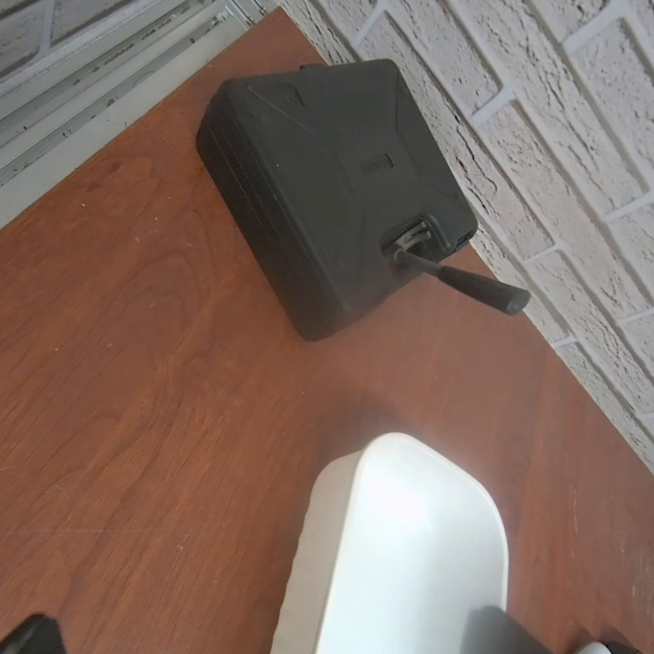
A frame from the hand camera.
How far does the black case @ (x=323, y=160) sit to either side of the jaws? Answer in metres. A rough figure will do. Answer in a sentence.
Compared with the fingertips, the black case @ (x=323, y=160) sits off to the side by 0.04 m to the right.
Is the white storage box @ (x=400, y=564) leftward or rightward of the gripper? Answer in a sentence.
The white storage box @ (x=400, y=564) is positioned to the gripper's right.
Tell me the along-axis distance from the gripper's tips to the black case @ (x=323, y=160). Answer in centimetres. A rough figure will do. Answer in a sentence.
Measured along the approach axis, the fingertips are short of the black case @ (x=323, y=160) by 31 cm.
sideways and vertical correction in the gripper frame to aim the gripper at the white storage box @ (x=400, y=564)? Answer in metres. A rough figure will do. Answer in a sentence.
The in-plane displacement from the gripper axis to the white storage box @ (x=400, y=564) amounts to 0.11 m to the right and 0.20 m down.
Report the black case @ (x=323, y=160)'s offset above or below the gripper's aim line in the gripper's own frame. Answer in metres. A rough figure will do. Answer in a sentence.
In the gripper frame, the vertical correction needed to align with the black case @ (x=323, y=160) is 0.08 m up.
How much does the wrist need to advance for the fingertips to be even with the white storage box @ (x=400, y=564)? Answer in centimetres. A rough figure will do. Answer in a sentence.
The along-axis distance from the fingertips to the white storage box @ (x=400, y=564) works out to 19 cm.
